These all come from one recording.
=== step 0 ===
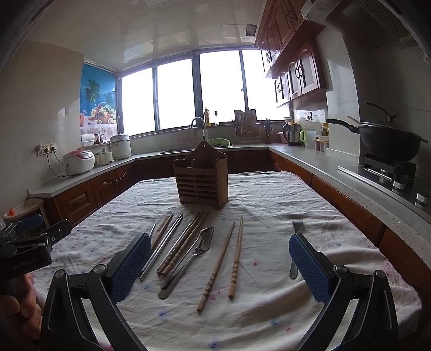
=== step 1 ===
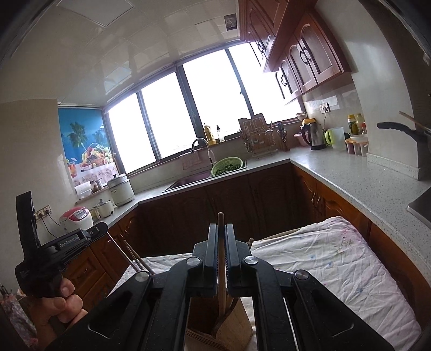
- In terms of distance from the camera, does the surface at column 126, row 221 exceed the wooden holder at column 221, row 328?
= Yes
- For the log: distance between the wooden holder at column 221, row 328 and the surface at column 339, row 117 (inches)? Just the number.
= 59.3
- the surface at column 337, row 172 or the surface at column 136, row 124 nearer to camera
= surface at column 337, row 172
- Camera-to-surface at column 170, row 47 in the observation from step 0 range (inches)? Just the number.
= 64.5
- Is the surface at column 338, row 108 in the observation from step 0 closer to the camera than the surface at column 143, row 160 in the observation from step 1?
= Yes
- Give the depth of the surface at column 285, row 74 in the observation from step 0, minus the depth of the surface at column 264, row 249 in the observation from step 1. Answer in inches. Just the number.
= 35.7
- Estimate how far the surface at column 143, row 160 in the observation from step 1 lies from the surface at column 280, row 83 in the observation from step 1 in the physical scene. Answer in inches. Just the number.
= 79.1
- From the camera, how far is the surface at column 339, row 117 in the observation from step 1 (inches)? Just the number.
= 39.8
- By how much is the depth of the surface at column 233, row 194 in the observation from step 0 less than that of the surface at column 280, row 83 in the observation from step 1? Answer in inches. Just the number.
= 34.7
